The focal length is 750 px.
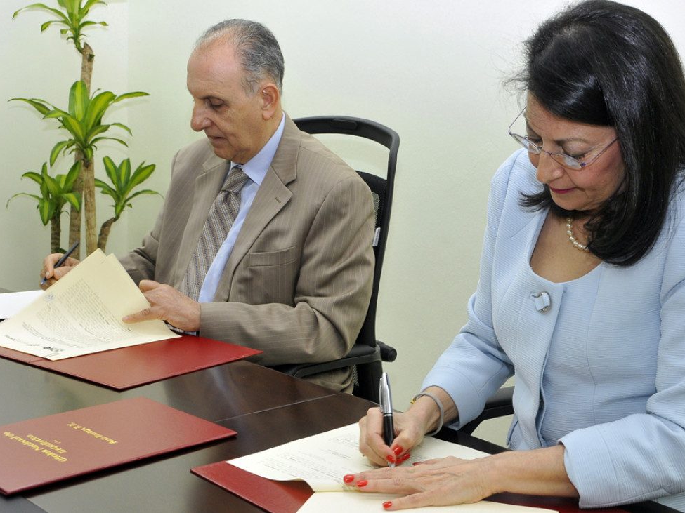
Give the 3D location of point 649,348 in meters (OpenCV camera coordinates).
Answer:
(0.43, 0.13, 1.04)

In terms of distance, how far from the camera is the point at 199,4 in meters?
3.54

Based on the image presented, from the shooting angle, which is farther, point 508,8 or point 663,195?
point 508,8

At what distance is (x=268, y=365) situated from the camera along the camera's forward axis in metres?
1.63

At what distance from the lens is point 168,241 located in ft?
6.90

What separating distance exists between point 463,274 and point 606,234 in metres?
1.62

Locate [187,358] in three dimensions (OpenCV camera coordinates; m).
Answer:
(-0.29, 0.19, 1.41)

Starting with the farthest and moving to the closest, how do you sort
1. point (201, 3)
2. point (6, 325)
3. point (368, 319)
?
1. point (201, 3)
2. point (368, 319)
3. point (6, 325)

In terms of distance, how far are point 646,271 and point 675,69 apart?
0.28m

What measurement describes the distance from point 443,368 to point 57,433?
599 millimetres

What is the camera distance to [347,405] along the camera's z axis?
1.20m

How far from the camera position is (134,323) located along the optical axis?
158 cm

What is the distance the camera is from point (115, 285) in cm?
157

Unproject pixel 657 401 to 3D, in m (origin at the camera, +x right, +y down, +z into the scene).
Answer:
(0.41, 0.19, 0.97)

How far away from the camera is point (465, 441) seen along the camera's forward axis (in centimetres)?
110

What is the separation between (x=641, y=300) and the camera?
103cm

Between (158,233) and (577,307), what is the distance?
55.3 inches

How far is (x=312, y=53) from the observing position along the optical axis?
3088 mm

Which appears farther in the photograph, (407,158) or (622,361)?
(407,158)

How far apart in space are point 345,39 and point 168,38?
3.85 ft

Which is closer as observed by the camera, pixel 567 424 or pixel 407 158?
pixel 567 424

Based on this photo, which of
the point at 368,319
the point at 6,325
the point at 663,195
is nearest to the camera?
the point at 663,195

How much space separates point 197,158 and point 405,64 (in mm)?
969
